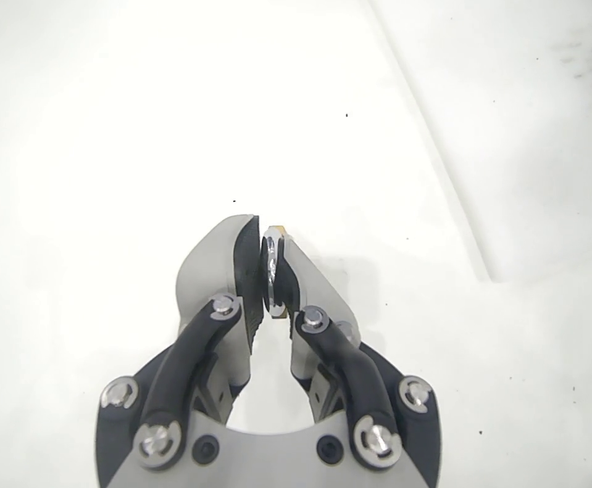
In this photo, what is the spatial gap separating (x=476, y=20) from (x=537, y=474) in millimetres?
269

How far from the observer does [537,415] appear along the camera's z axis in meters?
0.161

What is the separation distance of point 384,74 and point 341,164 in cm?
6.2

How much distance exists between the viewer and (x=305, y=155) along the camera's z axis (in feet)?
0.593

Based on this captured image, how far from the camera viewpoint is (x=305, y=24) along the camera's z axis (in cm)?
18.8

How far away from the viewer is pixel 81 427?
17.5 cm

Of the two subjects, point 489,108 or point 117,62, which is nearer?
point 489,108

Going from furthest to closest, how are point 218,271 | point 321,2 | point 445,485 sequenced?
point 321,2, point 445,485, point 218,271

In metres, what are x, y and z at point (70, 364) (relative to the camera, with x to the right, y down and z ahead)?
(-0.150, 0.080, 0.179)

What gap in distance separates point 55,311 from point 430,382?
0.240 m

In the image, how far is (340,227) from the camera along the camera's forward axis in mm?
176

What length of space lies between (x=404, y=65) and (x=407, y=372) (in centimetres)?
18.2

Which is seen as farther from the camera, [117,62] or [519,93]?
[117,62]

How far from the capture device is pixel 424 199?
0.569 ft

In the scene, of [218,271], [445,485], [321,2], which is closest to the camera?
[218,271]

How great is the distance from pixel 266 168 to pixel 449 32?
0.459 ft

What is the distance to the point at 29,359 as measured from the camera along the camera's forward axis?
7.14 inches

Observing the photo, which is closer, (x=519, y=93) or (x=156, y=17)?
(x=519, y=93)

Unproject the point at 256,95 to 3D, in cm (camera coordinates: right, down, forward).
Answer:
(-2.5, -9.5, 18.7)

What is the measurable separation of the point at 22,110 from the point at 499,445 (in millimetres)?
387

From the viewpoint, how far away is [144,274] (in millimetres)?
181

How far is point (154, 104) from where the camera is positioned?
0.191 meters

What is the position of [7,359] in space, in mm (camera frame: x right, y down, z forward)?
(-202, 82, 182)
